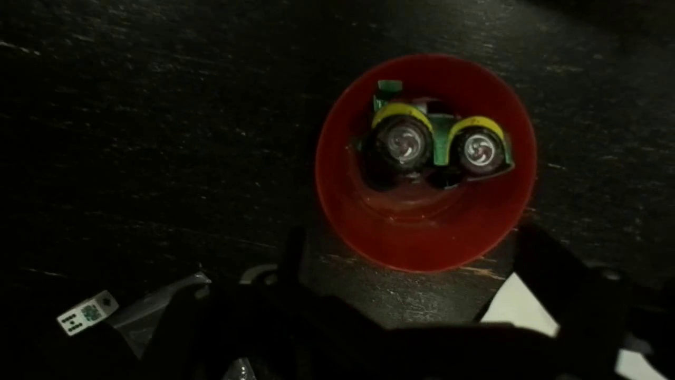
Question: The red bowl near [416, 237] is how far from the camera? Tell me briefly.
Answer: The red bowl near [416, 237] sits about 24.9 centimetres away.

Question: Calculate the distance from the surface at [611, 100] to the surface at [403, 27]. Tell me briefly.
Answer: ~13.9 centimetres

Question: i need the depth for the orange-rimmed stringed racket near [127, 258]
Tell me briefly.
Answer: I don't see an orange-rimmed stringed racket.

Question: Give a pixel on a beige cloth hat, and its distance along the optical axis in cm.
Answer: I don't see the beige cloth hat anywhere in the frame.

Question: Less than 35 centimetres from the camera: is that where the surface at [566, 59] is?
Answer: Yes

